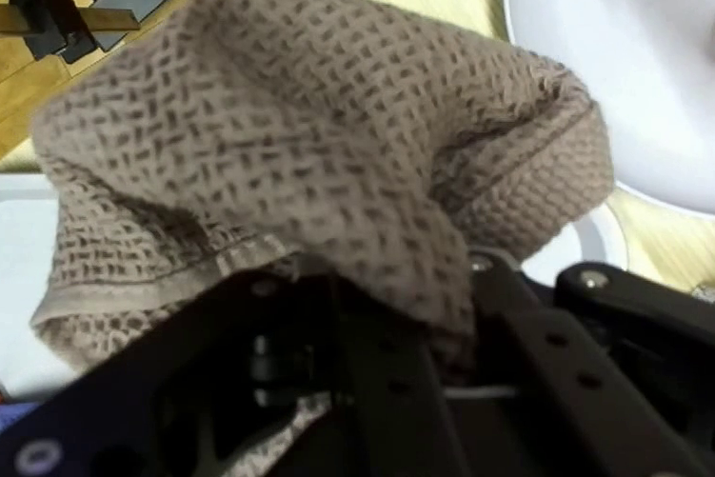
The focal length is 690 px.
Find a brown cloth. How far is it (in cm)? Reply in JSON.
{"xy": [318, 125], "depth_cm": 12.7}
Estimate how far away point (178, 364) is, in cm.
10.0
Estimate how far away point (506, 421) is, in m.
0.089
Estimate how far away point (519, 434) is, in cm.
8.7
